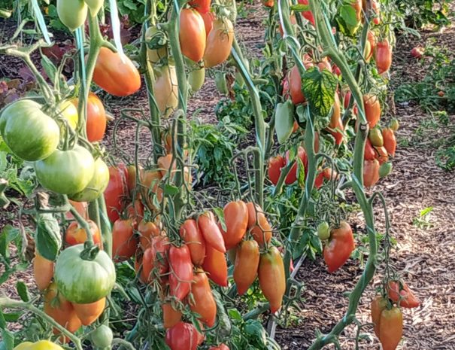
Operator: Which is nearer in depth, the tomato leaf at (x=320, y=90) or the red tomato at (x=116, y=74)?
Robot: The red tomato.
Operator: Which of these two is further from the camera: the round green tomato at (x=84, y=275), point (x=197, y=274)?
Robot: Point (x=197, y=274).
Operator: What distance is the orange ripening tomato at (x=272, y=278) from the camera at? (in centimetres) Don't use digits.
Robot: One hundred eighty-two centimetres.
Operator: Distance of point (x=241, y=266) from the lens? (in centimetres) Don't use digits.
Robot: One hundred eighty centimetres.
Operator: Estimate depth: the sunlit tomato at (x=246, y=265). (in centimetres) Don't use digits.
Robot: One hundred seventy-nine centimetres.
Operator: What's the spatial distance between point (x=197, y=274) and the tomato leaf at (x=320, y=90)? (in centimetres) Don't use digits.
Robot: Thirty-six centimetres.
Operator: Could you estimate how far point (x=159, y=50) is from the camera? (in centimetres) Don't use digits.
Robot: One hundred seventy-seven centimetres.
